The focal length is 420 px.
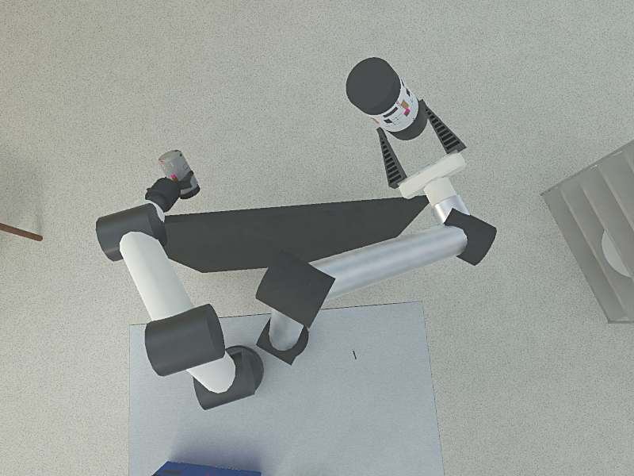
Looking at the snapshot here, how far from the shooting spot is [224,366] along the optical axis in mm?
819

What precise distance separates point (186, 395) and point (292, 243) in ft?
1.801

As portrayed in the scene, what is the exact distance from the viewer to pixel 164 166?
1.032m

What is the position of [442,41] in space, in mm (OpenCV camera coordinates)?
(635, -991, 2129)

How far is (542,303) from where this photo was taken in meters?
1.872

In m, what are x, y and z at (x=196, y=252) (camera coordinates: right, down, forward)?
(-0.400, 0.049, 1.402)

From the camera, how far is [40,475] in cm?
173.9

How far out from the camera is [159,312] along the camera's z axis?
736mm

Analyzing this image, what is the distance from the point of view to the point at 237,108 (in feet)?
6.758

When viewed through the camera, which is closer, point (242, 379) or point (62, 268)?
point (242, 379)

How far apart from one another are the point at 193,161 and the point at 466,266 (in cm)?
135.8

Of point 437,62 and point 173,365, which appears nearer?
point 173,365

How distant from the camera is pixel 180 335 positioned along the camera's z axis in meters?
0.695

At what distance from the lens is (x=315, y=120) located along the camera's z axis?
6.712 ft

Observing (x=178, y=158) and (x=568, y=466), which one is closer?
(x=178, y=158)

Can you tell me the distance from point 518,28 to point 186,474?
2.392 metres

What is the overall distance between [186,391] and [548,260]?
163.9 centimetres
